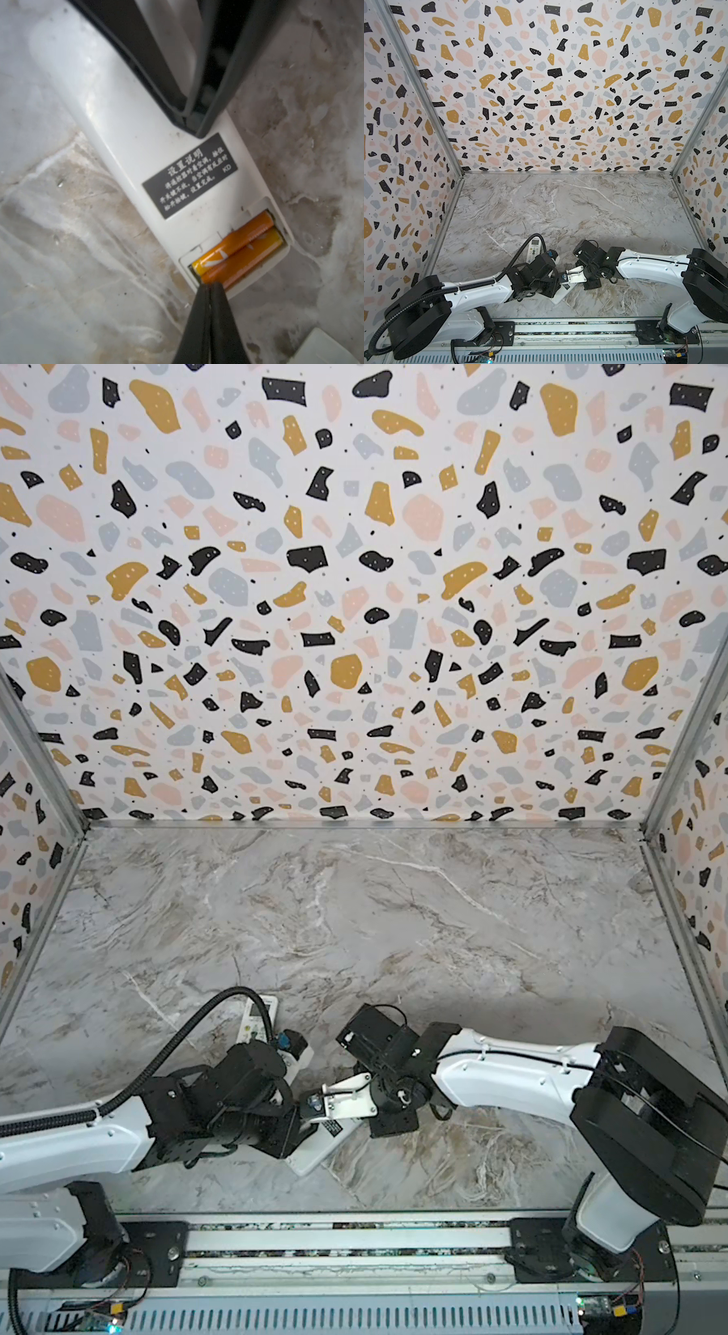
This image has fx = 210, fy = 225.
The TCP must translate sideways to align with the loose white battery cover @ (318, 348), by 7 centimetres to the right.
